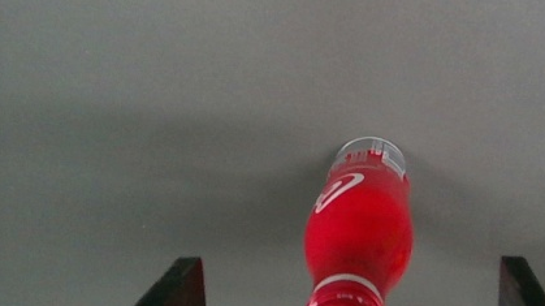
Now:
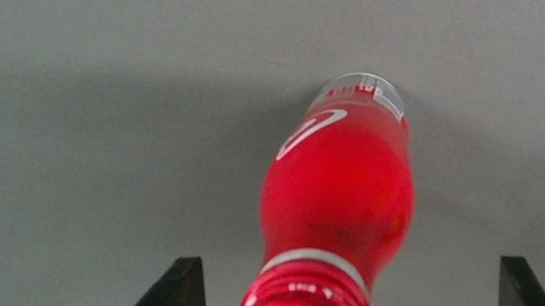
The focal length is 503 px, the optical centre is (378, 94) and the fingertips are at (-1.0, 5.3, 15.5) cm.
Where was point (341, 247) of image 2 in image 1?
[366, 273]
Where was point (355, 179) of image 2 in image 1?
[371, 227]
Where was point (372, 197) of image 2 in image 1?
[384, 238]
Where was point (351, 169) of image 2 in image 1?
[368, 221]
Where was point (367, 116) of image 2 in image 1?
[378, 178]
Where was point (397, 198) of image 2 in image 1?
[401, 238]
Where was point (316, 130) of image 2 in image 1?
[343, 191]
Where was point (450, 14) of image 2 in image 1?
[441, 91]
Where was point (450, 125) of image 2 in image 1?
[442, 177]
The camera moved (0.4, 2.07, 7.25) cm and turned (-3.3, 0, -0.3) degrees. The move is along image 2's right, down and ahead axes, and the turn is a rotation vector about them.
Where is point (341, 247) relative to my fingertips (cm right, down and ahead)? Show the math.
Same point in image 1: (366, 273)
Lens distortion: small
Corrected for the turn = (366, 273) rotated by (3.3, 0, 0.3) degrees = (365, 241)
Disparity in x = 365 - 341 = 24 px
Pixels from centre = 365 - 378 = -13 px
Depth = (focal length * move right - pixels from centre * move ahead) / disparity = (503 * 0.4 - (-13) * 7.25) / 24 = (201.2 - (-94.25)) / 24 = 295.45 / 24 = 12.3 cm
Right of the camera = (x - centre x) * depth / focal length = (341 - 378) * 12.3 / 503 = -0.9 cm
Down from the camera = (y - centre y) * depth / focal length = (247 - 94) * 12.3 / 503 = 3.7 cm
Offset = (right, down, depth) - fingertips = (-0.9, 3.7, 12.3) - (-1.0, 5.3, 15.5) = (0.1, -1.6, -3.2) cm
Between the fingers? no
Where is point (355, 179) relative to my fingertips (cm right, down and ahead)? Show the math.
Same point in image 1: (371, 227)
Lens distortion: small, but the parallax is too slight for a reliable depth
Depth ≈ 14.9 cm
Right of the camera = (x - centre x) * depth / focal length = (355 - 378) * 14.9 / 503 = -0.7 cm
Down from the camera = (y - centre y) * depth / focal length = (179 - 94) * 14.9 / 503 = 2.5 cm
Offset = (right, down, depth) - fingertips = (-0.7, 2.5, 14.9) - (-1.0, 5.3, 15.5) = (0.3, -2.8, -0.6) cm
Between the fingers? no
